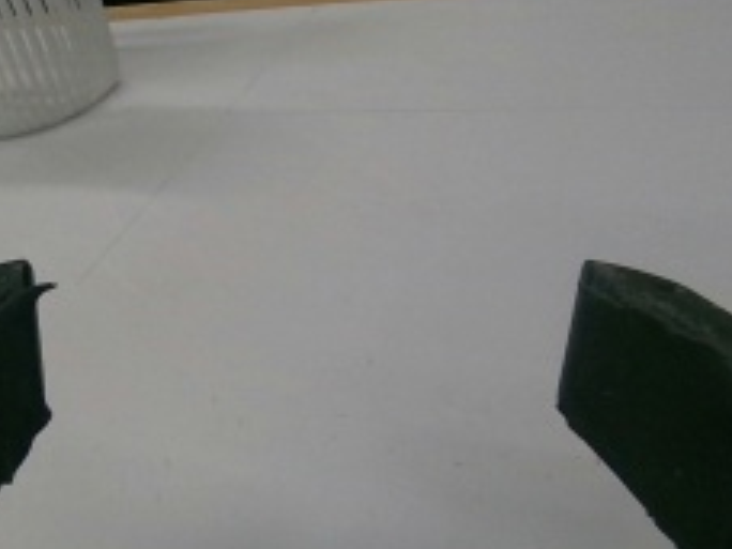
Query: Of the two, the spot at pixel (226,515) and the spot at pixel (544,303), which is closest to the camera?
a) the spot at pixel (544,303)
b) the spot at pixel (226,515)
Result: b
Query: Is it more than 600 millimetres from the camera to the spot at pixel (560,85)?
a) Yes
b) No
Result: b
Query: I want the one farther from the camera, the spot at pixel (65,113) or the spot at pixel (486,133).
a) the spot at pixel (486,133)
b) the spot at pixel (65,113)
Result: b
